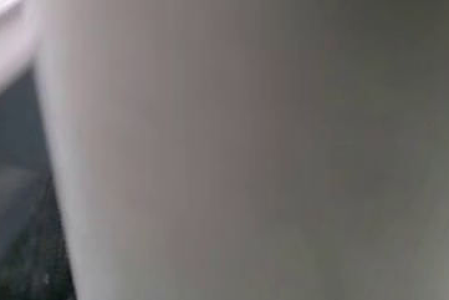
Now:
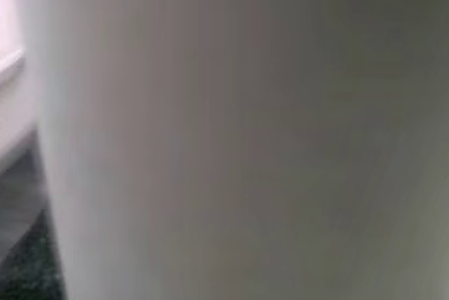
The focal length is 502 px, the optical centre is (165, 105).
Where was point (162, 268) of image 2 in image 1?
out of view
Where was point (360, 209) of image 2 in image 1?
out of view
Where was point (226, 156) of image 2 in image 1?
out of view
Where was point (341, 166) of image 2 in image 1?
out of view
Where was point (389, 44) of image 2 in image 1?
out of view
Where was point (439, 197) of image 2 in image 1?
out of view
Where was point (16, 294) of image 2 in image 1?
on the gripper
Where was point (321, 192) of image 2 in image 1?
out of view
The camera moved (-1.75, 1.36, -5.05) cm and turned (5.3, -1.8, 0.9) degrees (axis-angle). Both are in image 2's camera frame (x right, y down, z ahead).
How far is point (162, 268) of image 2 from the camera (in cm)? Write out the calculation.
In image 1: out of view, so can't triangulate
Depth ≈ 5.7 cm
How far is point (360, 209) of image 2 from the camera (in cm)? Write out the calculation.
In image 1: out of view, so can't triangulate
Depth ≈ 4.9 cm
